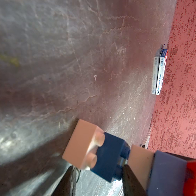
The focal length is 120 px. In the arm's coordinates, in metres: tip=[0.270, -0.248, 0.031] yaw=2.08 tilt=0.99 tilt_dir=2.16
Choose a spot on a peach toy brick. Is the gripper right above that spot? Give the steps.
Peach toy brick: at (81, 145)
Where the gripper would land: (98, 171)
Offset right in the picture ≈ -0.004 m
Offset up in the picture ≈ 0.022 m
Picture right, in the arm's axes = (cos(yaw), sin(yaw)) = (cos(2.08), sin(2.08)) = (-0.487, 0.873)
Picture up, in the arm's axes = (-sin(yaw), cos(yaw)) = (-0.873, -0.487)
Move = offset right × picture right + offset up × picture up = -0.004 × (-0.487, 0.873) + 0.022 × (-0.873, -0.487) = (-0.017, -0.014) m
New position = tip + move = (0.270, -0.248) + (-0.017, -0.014) = (0.253, -0.262) m
Length of the move = √((-0.017)² + (-0.014)²) = 0.022 m
Lined up (within 0.02 m)? 0.022 ≥ 0.02, so no
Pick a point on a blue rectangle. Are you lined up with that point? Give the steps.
Blue rectangle: at (166, 179)
Where the gripper would land: (98, 171)
Offset right in the picture ≈ 0.013 m
Offset up in the picture ≈ 0.010 m, after correcting for the viewing angle (in raw pixels, the point is below the landing spot)
Picture right, in the arm's axes = (cos(yaw), sin(yaw)) = (cos(2.08), sin(2.08)) = (-0.487, 0.873)
Picture up, in the arm's axes = (-sin(yaw), cos(yaw)) = (-0.873, -0.487)
Move = offset right × picture right + offset up × picture up = 0.013 × (-0.487, 0.873) + 0.010 × (-0.873, -0.487) = (-0.015, 0.006) m
New position = tip + move = (0.270, -0.248) + (-0.015, 0.006) = (0.255, -0.242) m
Length of the move = √((-0.015)² + 0.006²) = 0.016 m
Lined up (within 0.02 m)? 0.016 < 0.02, so yes
